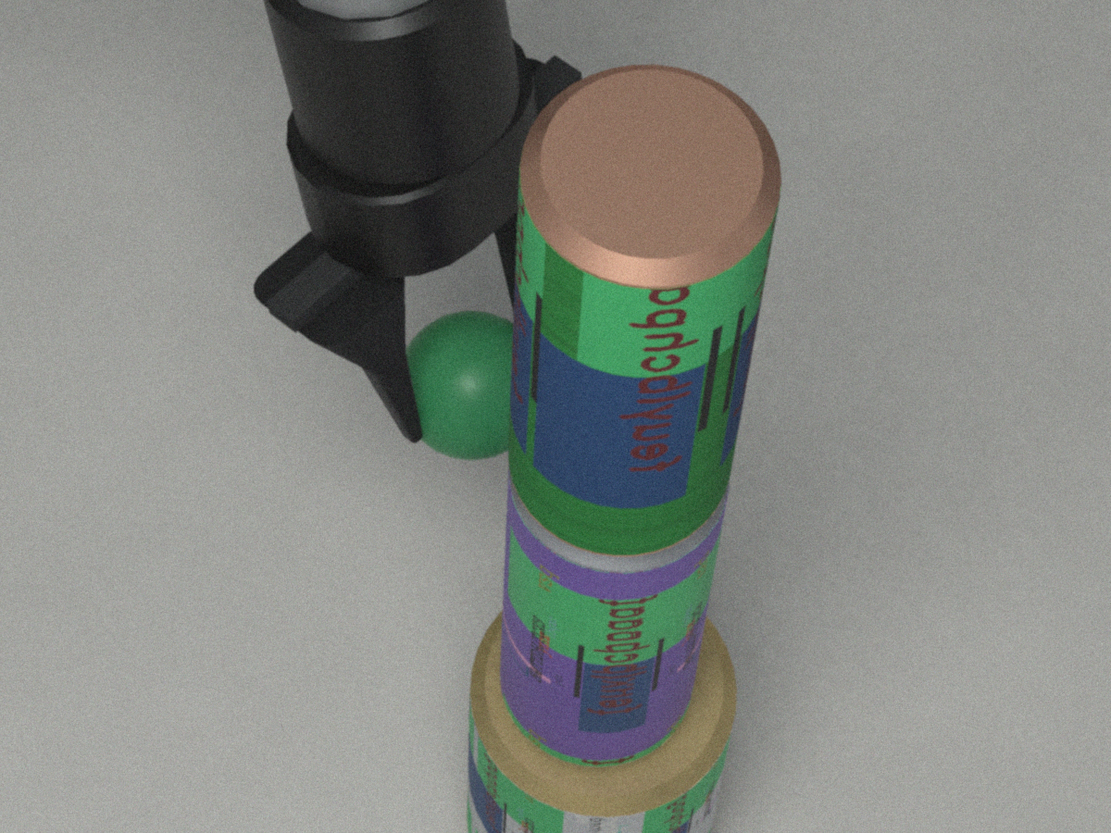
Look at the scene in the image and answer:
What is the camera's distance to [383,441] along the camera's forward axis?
1.03 meters

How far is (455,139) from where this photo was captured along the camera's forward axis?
2.568ft

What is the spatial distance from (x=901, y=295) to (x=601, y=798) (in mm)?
270

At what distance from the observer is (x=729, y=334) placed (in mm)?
664

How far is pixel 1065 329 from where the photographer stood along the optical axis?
106.3cm

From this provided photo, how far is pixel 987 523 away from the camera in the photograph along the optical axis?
40.49 inches

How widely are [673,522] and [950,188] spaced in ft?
1.26

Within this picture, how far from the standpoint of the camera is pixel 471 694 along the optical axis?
0.88m

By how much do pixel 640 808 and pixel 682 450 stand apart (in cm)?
19.2

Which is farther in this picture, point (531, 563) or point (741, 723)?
point (741, 723)

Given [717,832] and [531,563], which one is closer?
[531,563]

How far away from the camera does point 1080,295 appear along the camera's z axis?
1069 mm

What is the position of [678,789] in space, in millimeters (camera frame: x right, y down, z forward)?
(33, 102, 868)

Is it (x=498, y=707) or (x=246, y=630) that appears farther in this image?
(x=246, y=630)

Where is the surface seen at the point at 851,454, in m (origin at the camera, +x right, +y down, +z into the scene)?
(0.096, 0.013, 1.038)

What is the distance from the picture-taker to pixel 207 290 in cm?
105.9

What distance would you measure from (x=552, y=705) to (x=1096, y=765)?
23.3 cm

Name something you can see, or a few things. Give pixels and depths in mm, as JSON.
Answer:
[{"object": "ball", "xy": [463, 383], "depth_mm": 890}]
